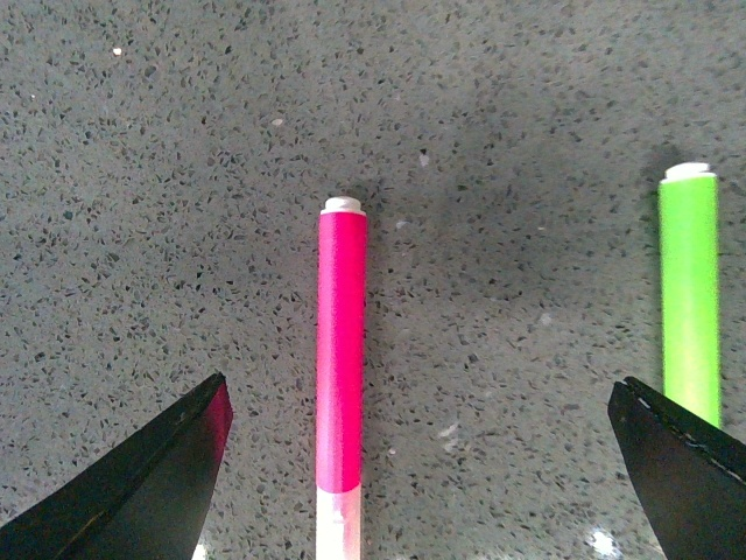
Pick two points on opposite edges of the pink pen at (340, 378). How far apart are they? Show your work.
True span ≈ 1.4 cm
Edge pixels: (317, 378), (362, 379)
Span in pixels = √((362 - 317)² + (379 - 378)²) = 45 px
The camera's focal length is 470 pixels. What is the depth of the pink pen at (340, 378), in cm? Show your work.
Depth = focal length × true span / span in pixels = 470 × 1.4 / 45 = 14.6 cm
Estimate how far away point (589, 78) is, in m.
0.154
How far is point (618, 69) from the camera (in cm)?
15.3
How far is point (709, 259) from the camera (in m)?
0.141
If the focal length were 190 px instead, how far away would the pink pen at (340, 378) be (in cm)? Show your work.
Depth = focal length × true span / span in pixels = 190 × 1.4 / 45 = 5.9 cm
